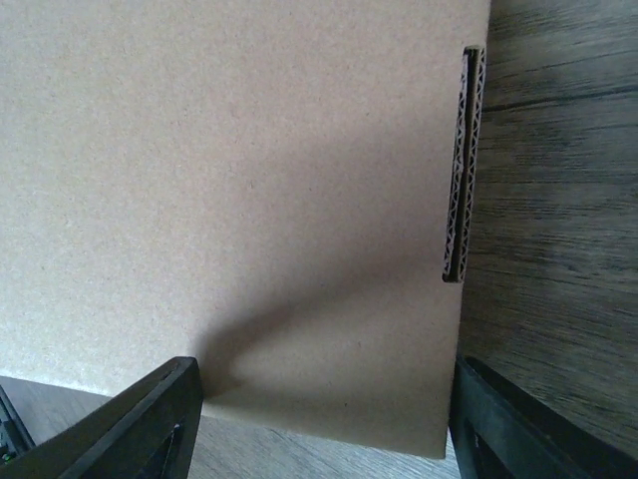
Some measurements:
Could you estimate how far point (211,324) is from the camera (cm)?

~9.7 cm

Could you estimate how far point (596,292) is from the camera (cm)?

~8.9 cm

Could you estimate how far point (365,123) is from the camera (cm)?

~8.5 cm

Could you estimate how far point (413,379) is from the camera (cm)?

~8.7 cm

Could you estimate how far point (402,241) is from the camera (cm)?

~8.5 cm

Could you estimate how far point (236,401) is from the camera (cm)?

~9.6 cm

